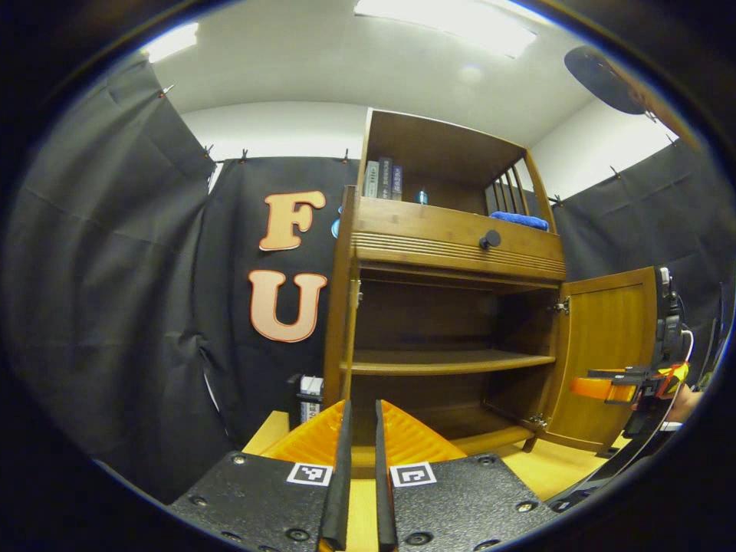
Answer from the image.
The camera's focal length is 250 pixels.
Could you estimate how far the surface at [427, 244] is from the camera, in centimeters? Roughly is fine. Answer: about 47 centimeters
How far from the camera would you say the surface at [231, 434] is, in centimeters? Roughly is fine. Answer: about 77 centimeters
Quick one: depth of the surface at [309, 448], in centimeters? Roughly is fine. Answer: about 8 centimeters
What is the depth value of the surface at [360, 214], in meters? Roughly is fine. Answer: about 0.48 meters
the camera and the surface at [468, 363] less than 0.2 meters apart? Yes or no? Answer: no
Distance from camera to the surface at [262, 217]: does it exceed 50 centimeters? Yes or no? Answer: yes
